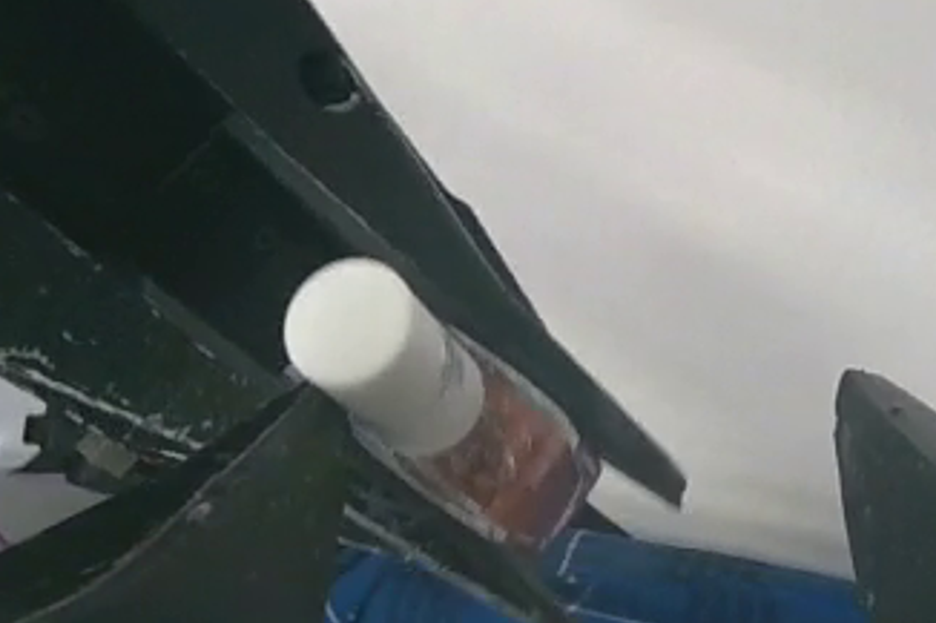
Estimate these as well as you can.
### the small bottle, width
roughly 0.8 inches

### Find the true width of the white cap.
roughly 0.6 inches

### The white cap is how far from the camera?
roughly 5.1 inches

